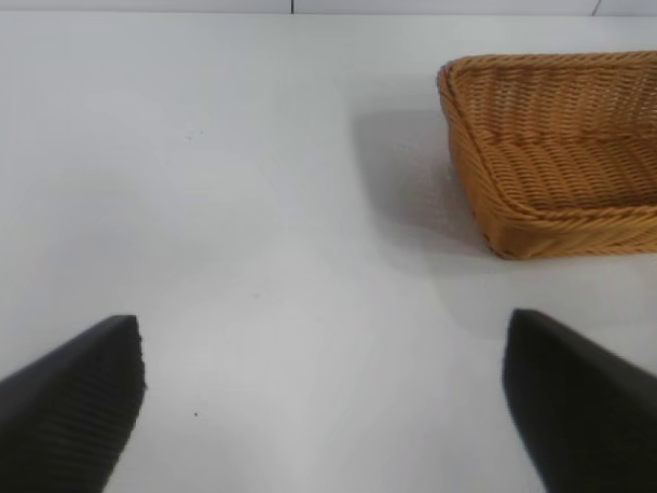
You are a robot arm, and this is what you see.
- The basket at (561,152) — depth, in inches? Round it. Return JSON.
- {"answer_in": 21}
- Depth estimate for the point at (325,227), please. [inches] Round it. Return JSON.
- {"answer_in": 19}
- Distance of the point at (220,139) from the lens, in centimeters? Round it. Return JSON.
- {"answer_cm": 53}
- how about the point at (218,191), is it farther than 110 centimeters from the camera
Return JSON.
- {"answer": false}
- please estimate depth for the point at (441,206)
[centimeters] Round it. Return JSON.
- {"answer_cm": 50}
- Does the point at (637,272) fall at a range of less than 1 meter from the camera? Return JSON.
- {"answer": true}
